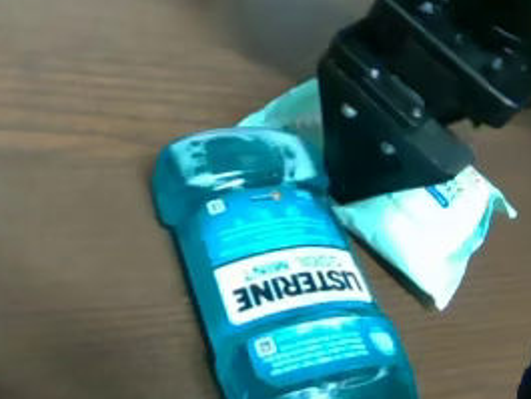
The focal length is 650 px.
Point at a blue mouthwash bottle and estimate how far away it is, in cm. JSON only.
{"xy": [313, 373], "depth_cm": 21.1}
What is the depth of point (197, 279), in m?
0.251
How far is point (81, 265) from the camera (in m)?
0.267
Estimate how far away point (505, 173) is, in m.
0.373
